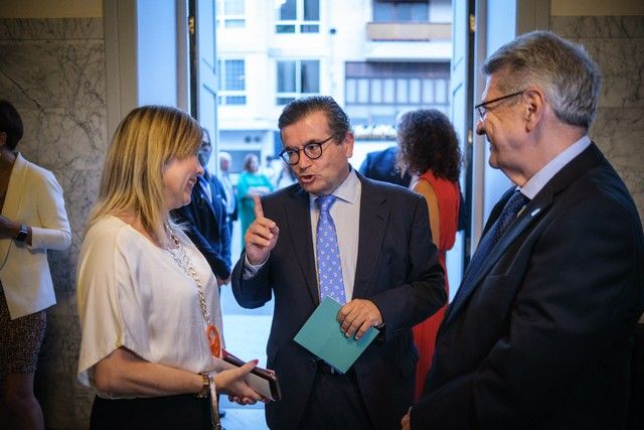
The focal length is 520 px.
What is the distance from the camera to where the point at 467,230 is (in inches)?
140

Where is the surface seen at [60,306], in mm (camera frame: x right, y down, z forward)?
(-1534, 538, 3037)

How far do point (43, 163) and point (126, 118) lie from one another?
1.91 m

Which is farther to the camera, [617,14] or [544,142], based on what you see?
[617,14]

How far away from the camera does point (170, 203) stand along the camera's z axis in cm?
149

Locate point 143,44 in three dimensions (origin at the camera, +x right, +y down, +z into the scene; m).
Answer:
(-1.02, -0.97, 2.96)

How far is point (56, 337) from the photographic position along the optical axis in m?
3.05

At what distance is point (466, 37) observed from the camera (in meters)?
3.51

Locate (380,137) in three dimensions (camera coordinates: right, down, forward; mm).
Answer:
(1959, -2578, 17203)

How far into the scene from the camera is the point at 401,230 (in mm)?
1778

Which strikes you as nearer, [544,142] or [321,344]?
[544,142]

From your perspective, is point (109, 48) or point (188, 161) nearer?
point (188, 161)

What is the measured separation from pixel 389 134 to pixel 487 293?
16.3 meters

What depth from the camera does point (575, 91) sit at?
1193mm

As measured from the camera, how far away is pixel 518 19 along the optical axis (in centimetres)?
272

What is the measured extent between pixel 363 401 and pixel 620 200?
0.98 m

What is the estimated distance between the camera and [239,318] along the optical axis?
5.50m

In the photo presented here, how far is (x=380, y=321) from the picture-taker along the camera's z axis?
1.59 m

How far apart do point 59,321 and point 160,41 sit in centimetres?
180

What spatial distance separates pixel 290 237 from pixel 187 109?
2164 millimetres

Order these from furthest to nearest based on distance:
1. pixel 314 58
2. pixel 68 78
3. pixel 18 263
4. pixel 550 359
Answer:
pixel 314 58 > pixel 68 78 > pixel 18 263 > pixel 550 359

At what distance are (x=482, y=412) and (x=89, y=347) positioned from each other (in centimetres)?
92

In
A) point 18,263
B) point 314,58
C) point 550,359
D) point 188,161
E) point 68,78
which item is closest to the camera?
point 550,359
